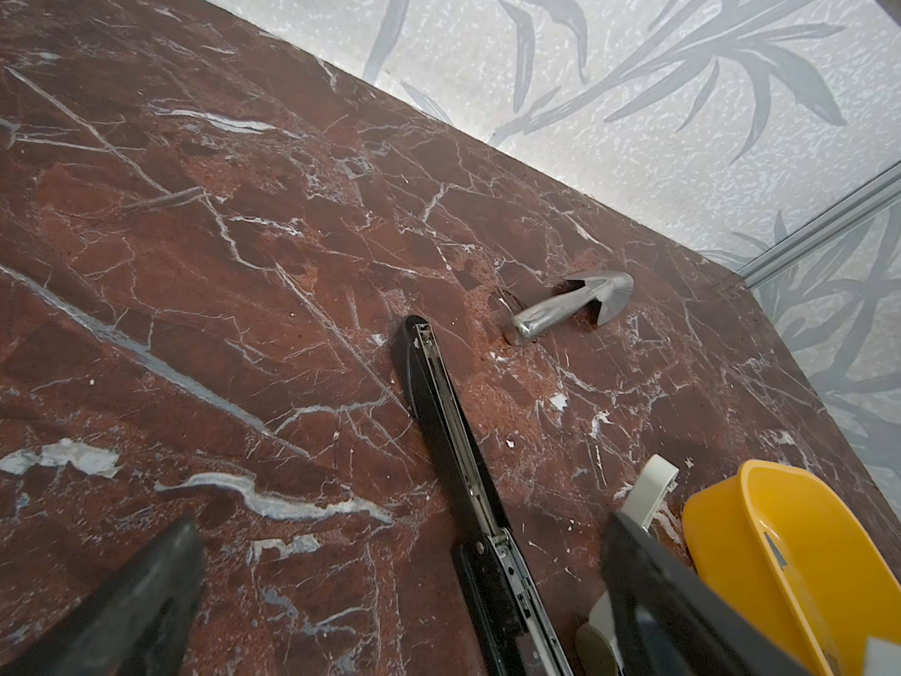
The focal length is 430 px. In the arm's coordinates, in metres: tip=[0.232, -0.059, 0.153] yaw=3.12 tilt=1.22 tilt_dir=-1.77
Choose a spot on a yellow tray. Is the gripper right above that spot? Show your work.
Yellow tray: pixel (779, 589)
Going straight down, the gripper lands at: (252, 621)
Gap right in the picture ~ 0.318 m
Gap up in the picture ~ 0.022 m
Picture right, in the arm's axes = (cos(yaw), sin(yaw)) = (cos(3.12), sin(3.12)) = (-1.000, 0.022)
Picture up, in the arm's axes = (-sin(yaw), cos(yaw)) = (-0.022, -1.000)
Move = gap right * picture right + gap up * picture up = 0.318 * (-1.000, 0.022) + 0.022 * (-0.022, -1.000) = (-0.318, -0.015) m
New position = tip + move = (0.232, -0.059) + (-0.318, -0.015) = (-0.086, -0.074) m
Length of the move = sqrt((-0.318)**2 + (-0.015)**2) = 0.318 m
Lined up (within 0.02 m)? 0.318 >= 0.02, so no
